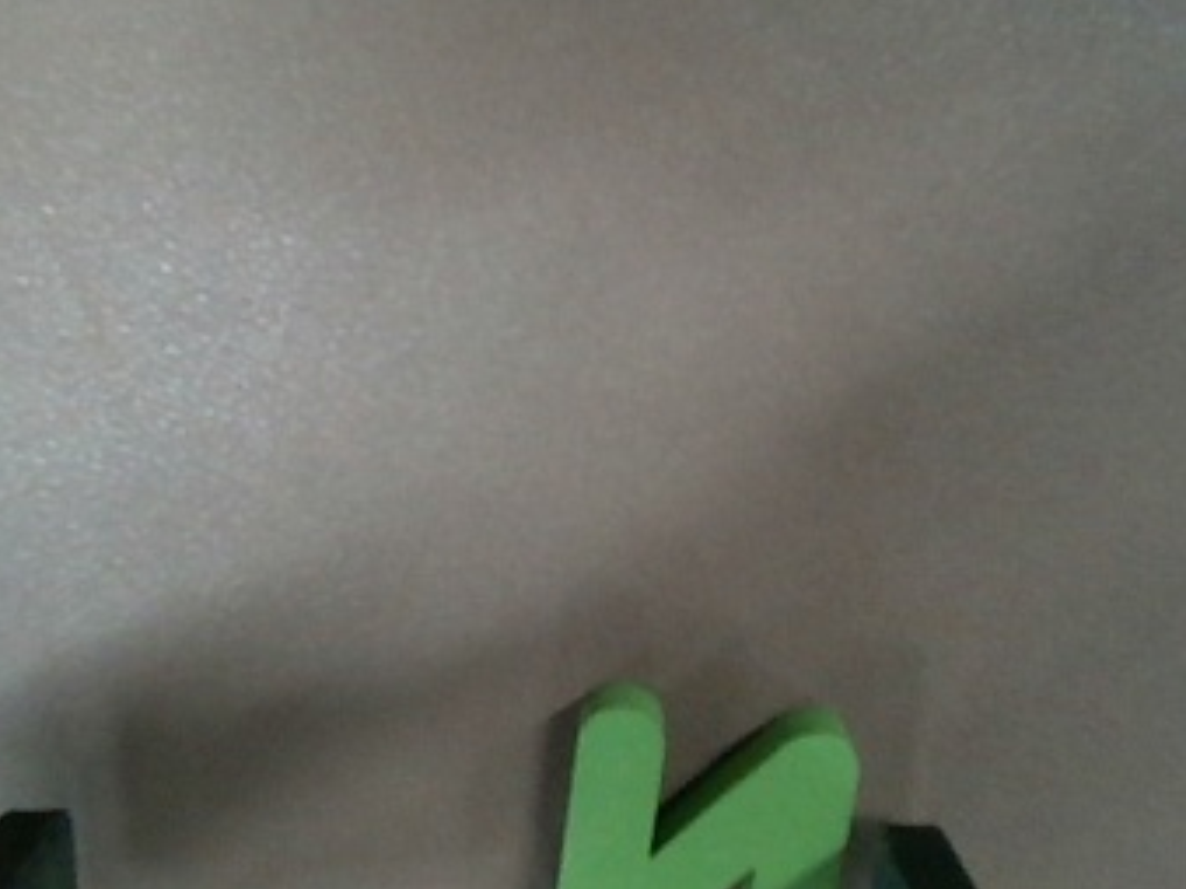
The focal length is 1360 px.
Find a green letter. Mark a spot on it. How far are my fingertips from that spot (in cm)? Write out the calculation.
Where the fingertips would meet: at (475, 888), depth ≈ 16.4 cm
Green letter: at (764, 824), depth ≈ 14.4 cm
Ahead = object depth − fingertip depth = 14.4 − 16.4 = -2.0 cm
Right of the fingertips ≈ 3.2 cm
Down from the fingertips ≈ -1.5 cm
Total distance = √(ahead² + right² + down²) = √((-2.0)² + 3.2² + (-1.5)²) = 4.1 cm
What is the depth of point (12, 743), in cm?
15.1
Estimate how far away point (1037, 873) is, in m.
0.152
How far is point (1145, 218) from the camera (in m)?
0.140
